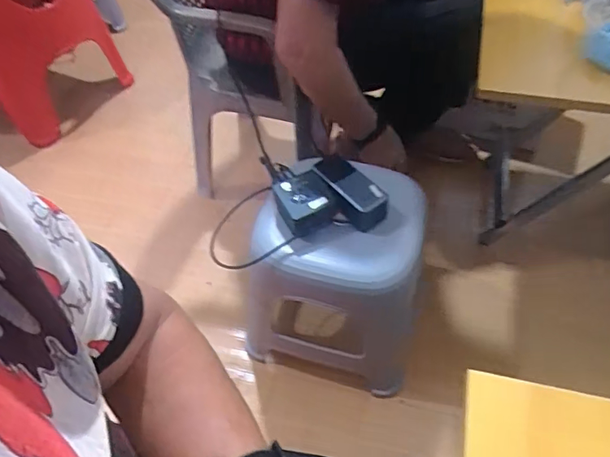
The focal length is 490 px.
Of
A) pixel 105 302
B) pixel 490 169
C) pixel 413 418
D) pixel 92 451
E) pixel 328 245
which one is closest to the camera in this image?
pixel 92 451

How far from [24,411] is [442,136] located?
1276mm

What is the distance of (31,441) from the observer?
0.629ft

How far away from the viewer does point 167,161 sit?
1.207 metres

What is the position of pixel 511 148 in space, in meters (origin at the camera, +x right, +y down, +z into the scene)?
(0.564, -0.218, 1.334)

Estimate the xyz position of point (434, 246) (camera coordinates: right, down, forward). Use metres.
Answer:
(0.307, 0.043, 1.161)

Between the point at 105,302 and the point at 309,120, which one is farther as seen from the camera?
the point at 309,120

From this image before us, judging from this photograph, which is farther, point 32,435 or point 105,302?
point 105,302

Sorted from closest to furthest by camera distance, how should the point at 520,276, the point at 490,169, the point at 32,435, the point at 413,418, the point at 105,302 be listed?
the point at 32,435
the point at 105,302
the point at 413,418
the point at 520,276
the point at 490,169

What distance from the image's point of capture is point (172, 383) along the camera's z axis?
0.991 feet

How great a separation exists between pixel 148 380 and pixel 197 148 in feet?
2.845

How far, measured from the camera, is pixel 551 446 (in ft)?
1.122

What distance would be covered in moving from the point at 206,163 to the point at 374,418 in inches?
25.38

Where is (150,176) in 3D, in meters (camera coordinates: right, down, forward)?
(-0.389, -0.132, 1.237)

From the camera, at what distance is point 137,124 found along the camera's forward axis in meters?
1.335

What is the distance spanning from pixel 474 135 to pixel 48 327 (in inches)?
51.34

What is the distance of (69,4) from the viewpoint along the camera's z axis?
117.5cm

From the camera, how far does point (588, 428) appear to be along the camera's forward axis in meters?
0.346

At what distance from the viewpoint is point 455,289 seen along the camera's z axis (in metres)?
1.003

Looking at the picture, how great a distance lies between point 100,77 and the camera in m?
1.482

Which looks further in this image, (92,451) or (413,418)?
(413,418)

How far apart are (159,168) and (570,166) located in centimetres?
106.0

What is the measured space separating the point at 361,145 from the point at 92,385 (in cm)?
77.1
